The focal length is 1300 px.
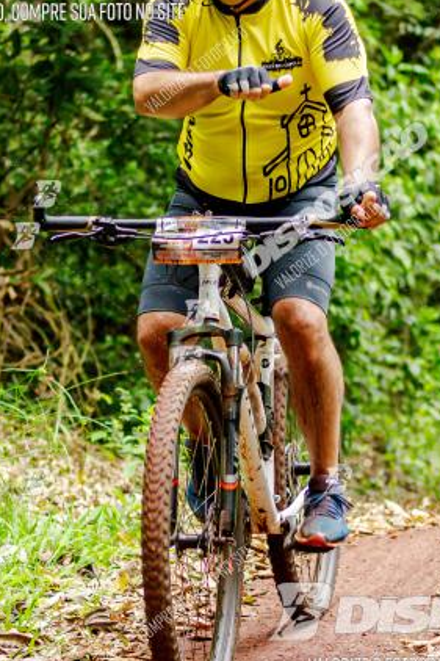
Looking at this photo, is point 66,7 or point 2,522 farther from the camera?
point 66,7

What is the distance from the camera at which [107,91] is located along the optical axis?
9165mm

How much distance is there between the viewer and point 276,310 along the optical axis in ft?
14.4

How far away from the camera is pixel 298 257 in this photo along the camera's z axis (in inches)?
175

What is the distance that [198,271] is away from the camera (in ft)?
13.8

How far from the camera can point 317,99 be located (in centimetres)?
449

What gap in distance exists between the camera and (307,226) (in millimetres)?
3968

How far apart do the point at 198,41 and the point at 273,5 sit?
27 centimetres

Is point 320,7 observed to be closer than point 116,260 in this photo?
Yes

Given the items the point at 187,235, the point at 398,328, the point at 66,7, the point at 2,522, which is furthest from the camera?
the point at 398,328

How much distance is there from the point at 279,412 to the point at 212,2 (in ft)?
4.84

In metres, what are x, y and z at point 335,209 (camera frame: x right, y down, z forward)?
(0.37, -0.38, 4.13)

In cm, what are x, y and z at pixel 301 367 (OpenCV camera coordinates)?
(28, 13, 447)

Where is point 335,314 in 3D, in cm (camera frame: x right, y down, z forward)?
(82, -12, 919)

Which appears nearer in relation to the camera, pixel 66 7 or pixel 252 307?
pixel 252 307

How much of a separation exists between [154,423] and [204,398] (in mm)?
411

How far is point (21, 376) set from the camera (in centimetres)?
869

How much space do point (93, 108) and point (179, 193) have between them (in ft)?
15.6

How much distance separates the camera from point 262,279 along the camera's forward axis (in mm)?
4543

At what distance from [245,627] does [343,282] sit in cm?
439

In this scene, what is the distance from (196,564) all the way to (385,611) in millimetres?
1428

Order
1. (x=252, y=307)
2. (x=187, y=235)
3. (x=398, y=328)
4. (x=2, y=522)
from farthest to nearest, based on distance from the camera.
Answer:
(x=398, y=328) > (x=2, y=522) > (x=252, y=307) > (x=187, y=235)

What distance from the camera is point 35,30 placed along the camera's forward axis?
8946 mm
